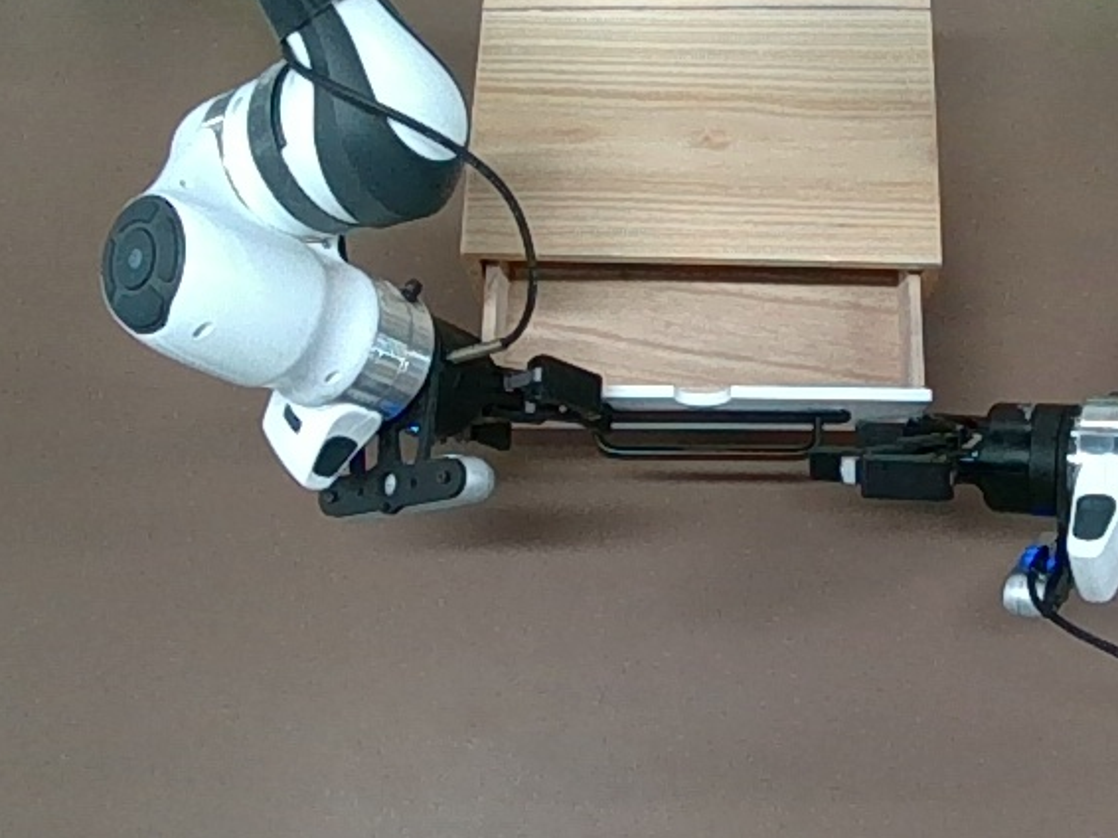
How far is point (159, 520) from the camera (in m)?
1.083
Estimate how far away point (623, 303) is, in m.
1.008
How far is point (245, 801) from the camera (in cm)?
101.0
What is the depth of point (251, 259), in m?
0.671
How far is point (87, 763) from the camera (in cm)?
101.9
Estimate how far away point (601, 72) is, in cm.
97.5
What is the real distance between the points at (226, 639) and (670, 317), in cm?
44.8
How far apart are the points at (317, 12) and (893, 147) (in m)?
0.459
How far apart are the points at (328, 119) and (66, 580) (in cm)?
60.3
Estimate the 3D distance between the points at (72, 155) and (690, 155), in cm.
62.1
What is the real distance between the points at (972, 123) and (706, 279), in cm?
36.0
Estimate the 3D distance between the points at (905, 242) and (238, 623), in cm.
61.6
